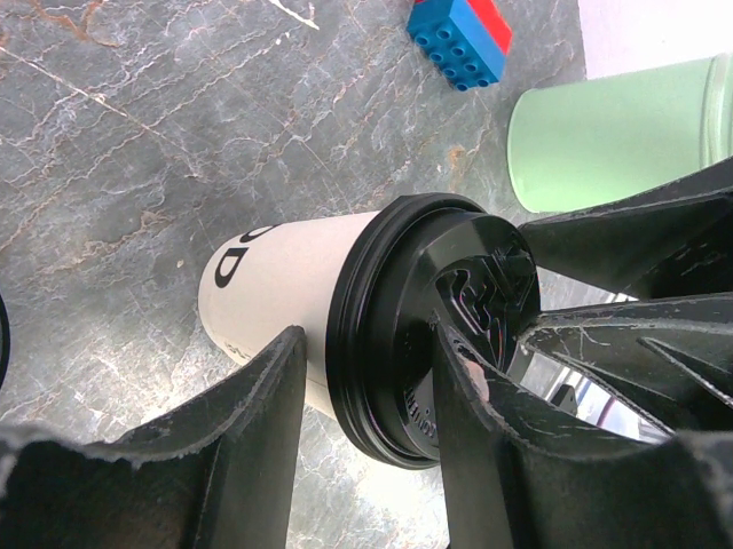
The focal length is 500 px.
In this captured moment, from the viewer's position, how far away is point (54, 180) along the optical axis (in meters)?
0.17

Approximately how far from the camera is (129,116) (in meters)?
0.19

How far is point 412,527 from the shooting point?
0.35 meters

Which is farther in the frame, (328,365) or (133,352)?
(133,352)

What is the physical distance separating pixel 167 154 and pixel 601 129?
0.29 m

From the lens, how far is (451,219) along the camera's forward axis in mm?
146

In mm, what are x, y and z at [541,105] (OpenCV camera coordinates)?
(139, -134, 390)

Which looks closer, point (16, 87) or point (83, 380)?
point (16, 87)

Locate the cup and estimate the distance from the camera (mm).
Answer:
(269, 269), 178 mm

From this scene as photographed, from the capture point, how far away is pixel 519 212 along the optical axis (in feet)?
1.38

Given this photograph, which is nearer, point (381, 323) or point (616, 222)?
point (381, 323)

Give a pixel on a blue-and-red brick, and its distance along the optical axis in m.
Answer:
(458,34), 0.289 m

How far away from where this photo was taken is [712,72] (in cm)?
30.8

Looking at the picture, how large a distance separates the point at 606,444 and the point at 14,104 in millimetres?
196

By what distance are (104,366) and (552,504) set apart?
185mm

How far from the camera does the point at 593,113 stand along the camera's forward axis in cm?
35.7

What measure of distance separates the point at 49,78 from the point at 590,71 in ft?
1.65

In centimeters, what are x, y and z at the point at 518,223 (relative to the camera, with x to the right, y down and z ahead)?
(13.0, -4.3, 42.1)

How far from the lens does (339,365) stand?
0.13 m
